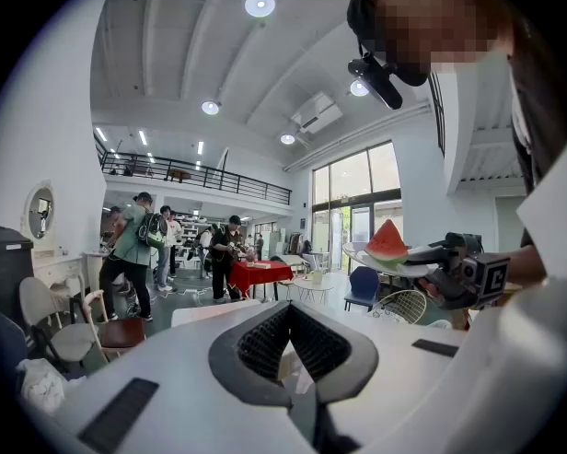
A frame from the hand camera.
Query: What's the distance from my viewpoint to pixel column 296, row 192? [feet]
Result: 21.6 feet
Query: distance camera pixel column 197, row 121
[feet]
Result: 14.8 feet
Query: What is the depth value of pixel column 352, row 268? [feet]
Result: 14.6 feet
Query: Tell me the distance from the viewpoint to pixel column 260, row 113. [feet]
Result: 15.6 feet
Query: What's the z-distance of pixel column 216, row 235 from the camera? [feet]
Result: 7.2 feet
Query: How far is pixel column 194, row 152 from me, looking through this camera? [feet]
Result: 20.0 feet
